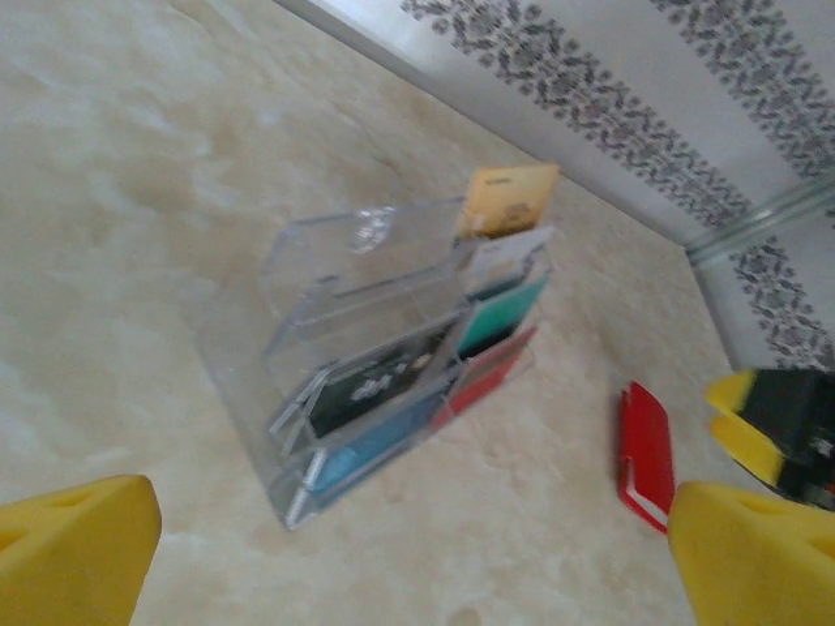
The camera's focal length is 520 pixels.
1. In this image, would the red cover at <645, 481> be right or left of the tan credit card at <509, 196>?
right
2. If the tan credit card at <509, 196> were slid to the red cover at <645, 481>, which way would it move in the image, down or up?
down
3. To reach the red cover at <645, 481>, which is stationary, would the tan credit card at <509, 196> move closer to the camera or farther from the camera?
farther
